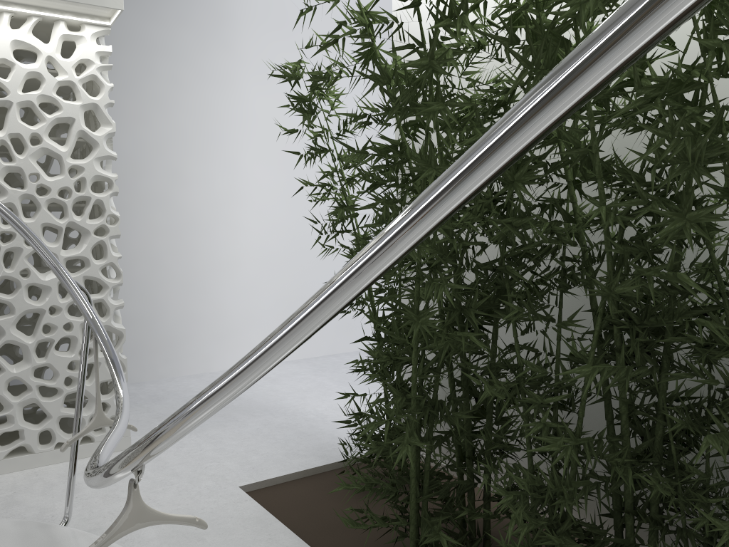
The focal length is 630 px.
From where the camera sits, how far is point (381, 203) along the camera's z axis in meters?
2.38

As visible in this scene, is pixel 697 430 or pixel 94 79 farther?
pixel 94 79

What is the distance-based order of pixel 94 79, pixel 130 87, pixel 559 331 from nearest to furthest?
pixel 559 331, pixel 94 79, pixel 130 87

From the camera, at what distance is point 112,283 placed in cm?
464

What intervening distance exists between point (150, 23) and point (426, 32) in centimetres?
403

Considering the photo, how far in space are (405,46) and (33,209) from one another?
3809mm

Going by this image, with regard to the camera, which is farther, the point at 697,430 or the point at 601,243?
the point at 601,243

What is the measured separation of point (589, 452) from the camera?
2283 mm

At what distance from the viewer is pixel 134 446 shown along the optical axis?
1560 millimetres

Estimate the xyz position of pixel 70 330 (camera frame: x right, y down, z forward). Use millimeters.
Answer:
(-2107, 406, 4529)

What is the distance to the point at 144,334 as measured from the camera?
7.00 meters

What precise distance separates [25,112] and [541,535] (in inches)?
203

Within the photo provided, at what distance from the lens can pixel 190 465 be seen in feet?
14.4

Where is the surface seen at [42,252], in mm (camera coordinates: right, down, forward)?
(-1726, -113, 3382)

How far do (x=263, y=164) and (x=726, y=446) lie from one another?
646 cm

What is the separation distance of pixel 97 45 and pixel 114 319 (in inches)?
79.4

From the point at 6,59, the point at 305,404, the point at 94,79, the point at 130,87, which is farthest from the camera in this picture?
the point at 130,87

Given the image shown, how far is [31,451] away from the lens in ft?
14.5

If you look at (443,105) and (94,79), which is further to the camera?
(94,79)

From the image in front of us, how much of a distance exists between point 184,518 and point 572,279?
168 cm

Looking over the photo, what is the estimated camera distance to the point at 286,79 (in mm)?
3513

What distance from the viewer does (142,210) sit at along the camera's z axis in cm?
694

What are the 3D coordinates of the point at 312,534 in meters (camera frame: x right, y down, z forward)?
(-0.28, 1.42, 3.43)
